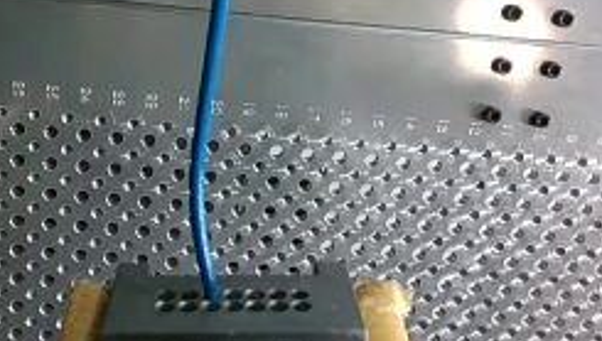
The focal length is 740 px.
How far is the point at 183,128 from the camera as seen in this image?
45.1cm

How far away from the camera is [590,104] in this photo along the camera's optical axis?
474mm

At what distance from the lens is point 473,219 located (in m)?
0.488

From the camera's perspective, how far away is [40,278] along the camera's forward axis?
18.37 inches

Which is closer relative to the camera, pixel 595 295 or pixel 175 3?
pixel 175 3

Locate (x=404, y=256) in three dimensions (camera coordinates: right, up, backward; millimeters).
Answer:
(67, -56, -489)

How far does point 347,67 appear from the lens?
0.452 meters

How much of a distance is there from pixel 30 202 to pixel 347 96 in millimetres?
208

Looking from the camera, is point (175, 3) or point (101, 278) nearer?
point (175, 3)

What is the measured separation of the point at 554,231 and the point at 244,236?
0.654ft

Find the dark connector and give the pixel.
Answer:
[232, 327]

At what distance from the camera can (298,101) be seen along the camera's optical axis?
0.454 m

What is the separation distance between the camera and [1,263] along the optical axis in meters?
0.463

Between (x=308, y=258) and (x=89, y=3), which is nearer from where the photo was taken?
(x=89, y=3)

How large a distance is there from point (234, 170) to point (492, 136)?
0.161m

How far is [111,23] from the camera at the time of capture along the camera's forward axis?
1.410 feet

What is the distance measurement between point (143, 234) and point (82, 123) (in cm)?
8.1

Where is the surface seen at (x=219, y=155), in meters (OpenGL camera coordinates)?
(-0.050, 0.009, -0.458)
